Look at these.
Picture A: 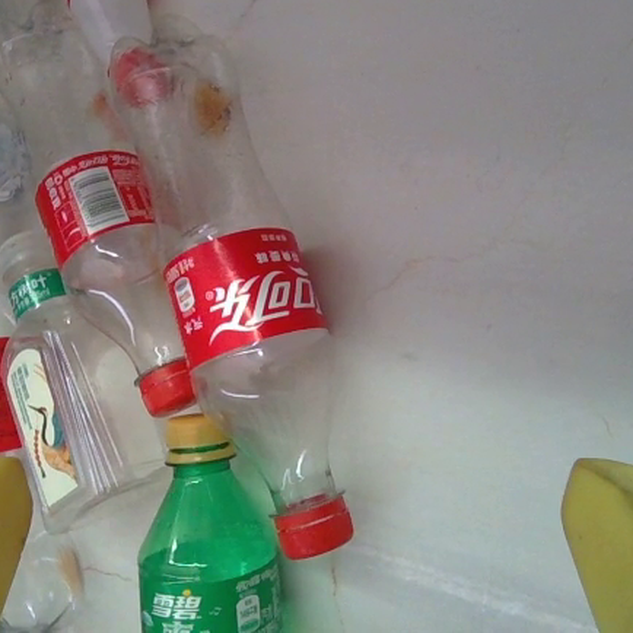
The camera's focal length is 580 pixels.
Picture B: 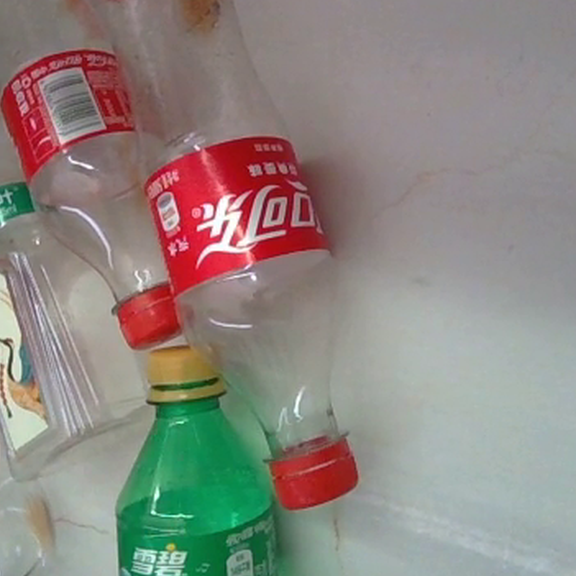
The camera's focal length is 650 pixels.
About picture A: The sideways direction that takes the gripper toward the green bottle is left.
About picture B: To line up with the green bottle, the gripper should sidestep left.
